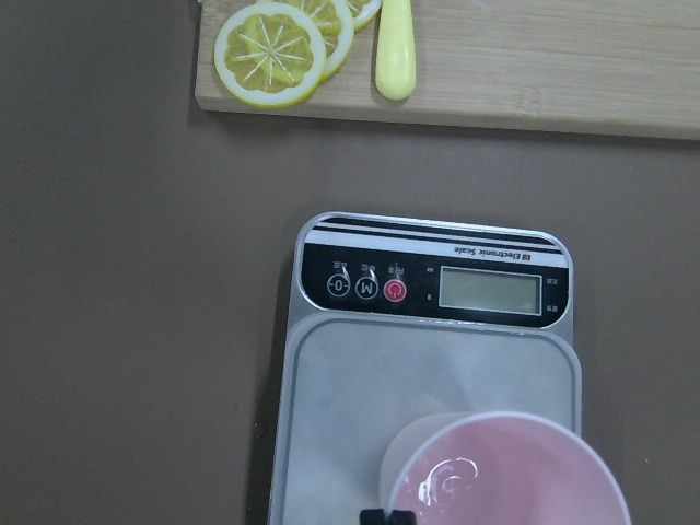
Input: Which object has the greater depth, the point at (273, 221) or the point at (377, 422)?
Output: the point at (273, 221)
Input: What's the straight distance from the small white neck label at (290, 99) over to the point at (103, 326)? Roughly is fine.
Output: I'd need a view that shows the small white neck label, and this one doesn't.
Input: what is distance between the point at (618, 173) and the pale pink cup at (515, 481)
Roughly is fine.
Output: 19 cm
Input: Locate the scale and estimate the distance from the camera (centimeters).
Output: (361, 405), 24 cm
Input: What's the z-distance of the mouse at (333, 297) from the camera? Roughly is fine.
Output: I can't tell, because I don't see any mouse.
